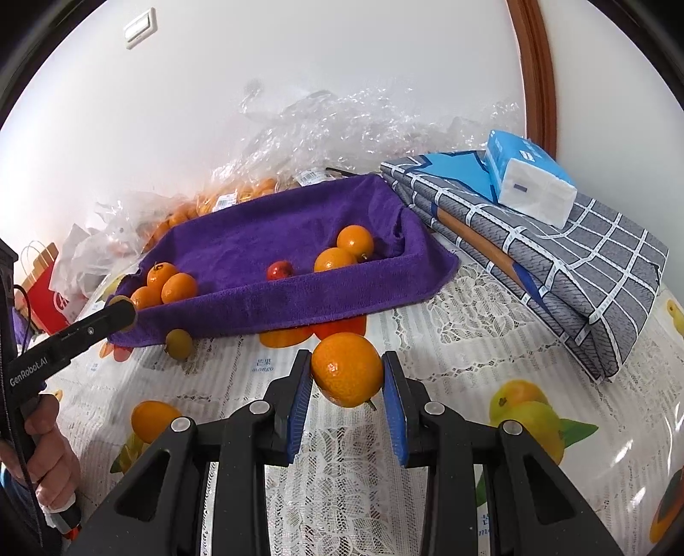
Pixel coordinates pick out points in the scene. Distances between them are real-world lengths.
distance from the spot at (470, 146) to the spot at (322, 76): 0.30 m
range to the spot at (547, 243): 0.17 m
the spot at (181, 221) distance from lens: 0.42 m
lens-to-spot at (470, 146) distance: 0.38 m
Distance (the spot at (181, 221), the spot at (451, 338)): 0.50 m
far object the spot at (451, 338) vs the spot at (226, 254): the spot at (226, 254)
